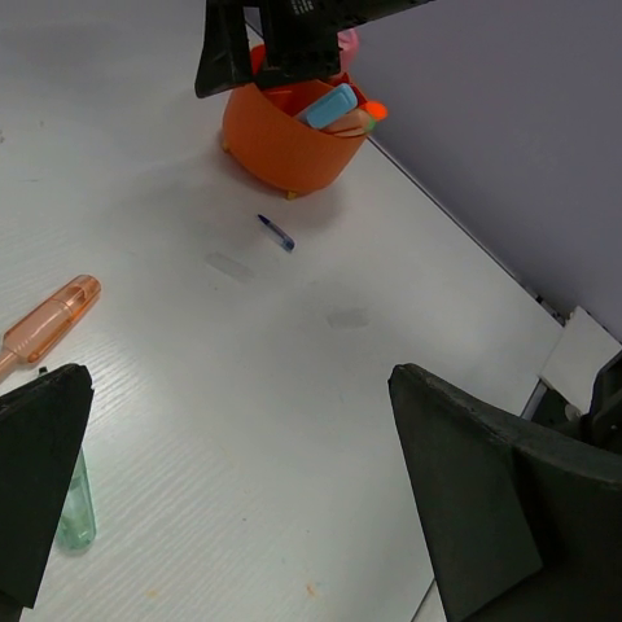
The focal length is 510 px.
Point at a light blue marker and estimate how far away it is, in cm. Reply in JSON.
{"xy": [331, 106], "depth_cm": 46.8}
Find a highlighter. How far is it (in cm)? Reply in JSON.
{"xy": [46, 324], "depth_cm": 34.8}
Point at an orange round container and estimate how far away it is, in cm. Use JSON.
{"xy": [288, 154], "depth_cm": 50.2}
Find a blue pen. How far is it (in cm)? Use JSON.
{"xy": [285, 240], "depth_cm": 51.7}
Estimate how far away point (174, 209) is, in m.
0.477
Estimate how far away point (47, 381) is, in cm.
12.3
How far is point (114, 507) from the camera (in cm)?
31.4
